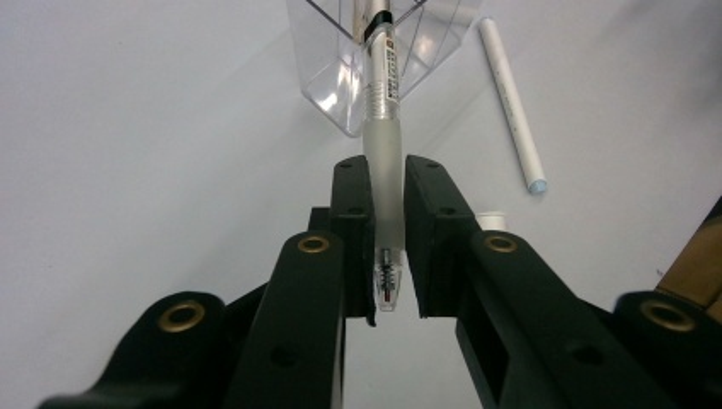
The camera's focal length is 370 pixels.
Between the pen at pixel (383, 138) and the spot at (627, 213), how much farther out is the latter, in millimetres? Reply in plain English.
Close to 168 mm.
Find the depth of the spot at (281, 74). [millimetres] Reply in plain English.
Roughly 280 mm from the viewpoint.
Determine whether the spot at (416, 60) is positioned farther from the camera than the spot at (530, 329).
yes
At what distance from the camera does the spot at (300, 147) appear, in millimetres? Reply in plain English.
I'd say 264 mm.
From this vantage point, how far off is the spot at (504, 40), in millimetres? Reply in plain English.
About 301 mm from the camera.
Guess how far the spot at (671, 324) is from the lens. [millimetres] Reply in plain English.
60 mm.
